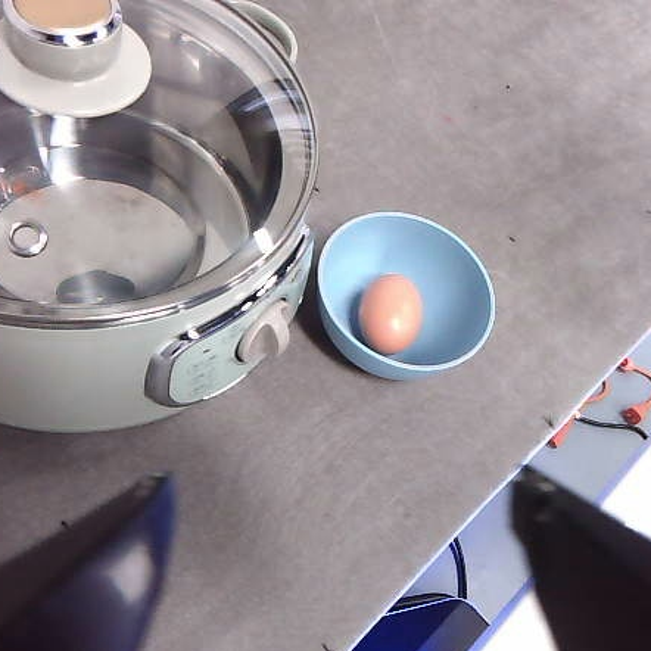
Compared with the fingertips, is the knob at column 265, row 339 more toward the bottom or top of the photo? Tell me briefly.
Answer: The knob at column 265, row 339 is nearer the top of the photo than the fingertips.
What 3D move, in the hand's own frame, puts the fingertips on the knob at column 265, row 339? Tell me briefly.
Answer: Go 4.0 cm left, 4.0 cm down and 20.6 cm forward.
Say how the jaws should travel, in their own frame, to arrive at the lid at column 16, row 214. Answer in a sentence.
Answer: Relative to the jaws and in their own frame, the lid at column 16, row 214 is 19.6 cm left, 1.0 cm up and 29.1 cm forward.
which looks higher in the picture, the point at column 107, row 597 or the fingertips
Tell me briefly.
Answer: The fingertips are higher in the picture.
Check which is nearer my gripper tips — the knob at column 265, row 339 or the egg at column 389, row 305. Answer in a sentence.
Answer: Comparing the knob at column 265, row 339 with the egg at column 389, row 305, the fingertips are nearer to the knob.
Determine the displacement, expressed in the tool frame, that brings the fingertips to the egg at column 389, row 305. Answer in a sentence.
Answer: It's 3.0 cm right, 5.3 cm down and 31.2 cm forward in the gripper's frame.
